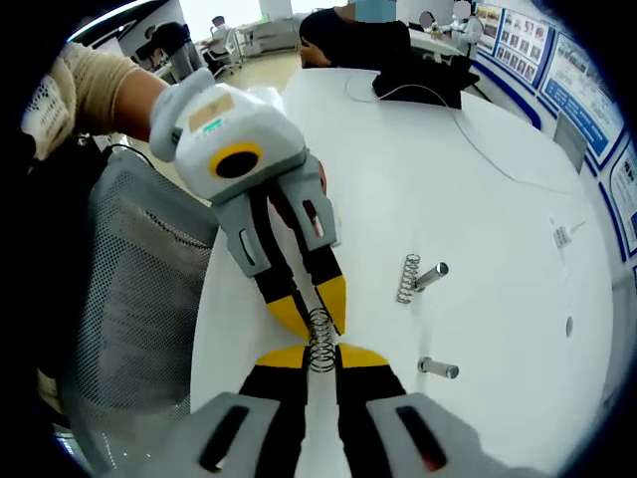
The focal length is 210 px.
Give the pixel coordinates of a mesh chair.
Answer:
(140, 289)

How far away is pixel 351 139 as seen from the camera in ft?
0.977

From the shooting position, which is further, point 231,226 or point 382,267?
point 382,267

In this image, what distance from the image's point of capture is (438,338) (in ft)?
0.591

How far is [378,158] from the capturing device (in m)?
0.279

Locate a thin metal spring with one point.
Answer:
(318, 340)

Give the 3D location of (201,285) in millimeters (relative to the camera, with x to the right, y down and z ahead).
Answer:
(-175, 56, 265)

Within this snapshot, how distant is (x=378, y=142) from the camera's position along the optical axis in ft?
0.965

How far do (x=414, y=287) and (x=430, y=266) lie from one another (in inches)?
1.28

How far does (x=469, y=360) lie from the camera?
165 mm

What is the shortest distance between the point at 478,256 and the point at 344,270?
6.83 inches

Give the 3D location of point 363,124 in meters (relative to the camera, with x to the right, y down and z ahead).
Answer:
(0.071, -0.210, 0.315)

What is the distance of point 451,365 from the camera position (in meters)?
0.123

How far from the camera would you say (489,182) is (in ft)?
0.849

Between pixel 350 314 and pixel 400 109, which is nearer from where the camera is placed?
pixel 350 314

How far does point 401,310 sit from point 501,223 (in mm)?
213

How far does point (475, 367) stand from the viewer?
160 millimetres

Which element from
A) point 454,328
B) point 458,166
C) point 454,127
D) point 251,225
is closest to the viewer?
point 251,225

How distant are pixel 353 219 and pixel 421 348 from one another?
0.526 feet
